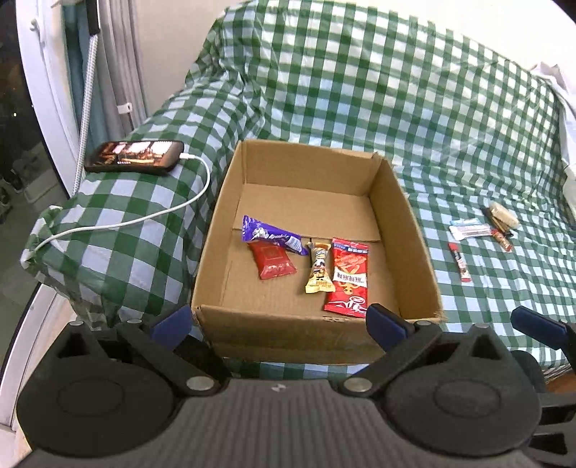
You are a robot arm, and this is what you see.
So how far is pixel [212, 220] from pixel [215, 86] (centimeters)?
44.2 centimetres
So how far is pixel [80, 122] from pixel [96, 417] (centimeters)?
97.7 centimetres
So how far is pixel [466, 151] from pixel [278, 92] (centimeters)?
58.3 centimetres
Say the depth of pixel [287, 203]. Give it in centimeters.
50.2 centimetres
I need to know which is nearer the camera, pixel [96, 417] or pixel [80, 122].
Pixel [96, 417]
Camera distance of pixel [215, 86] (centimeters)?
57.2 centimetres
